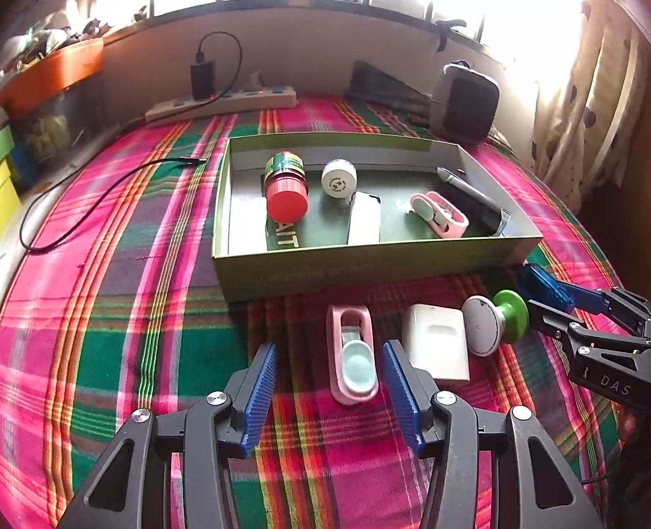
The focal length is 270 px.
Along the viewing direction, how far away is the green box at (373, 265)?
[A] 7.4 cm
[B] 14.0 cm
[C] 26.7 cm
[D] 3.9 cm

[B]

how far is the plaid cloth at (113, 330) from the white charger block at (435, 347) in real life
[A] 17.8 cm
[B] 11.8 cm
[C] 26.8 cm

[A]

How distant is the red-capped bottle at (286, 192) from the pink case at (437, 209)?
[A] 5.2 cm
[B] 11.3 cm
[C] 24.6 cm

[B]

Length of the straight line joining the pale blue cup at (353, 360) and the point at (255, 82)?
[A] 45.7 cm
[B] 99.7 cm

[A]

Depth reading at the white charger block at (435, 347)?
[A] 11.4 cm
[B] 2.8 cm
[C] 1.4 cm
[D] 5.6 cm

[A]

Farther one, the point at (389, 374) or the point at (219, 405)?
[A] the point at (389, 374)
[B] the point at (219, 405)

[A]

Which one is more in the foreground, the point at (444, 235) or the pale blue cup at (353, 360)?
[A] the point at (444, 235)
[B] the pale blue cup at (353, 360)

[B]

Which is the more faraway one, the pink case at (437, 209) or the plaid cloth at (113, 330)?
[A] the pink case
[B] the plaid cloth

[A]

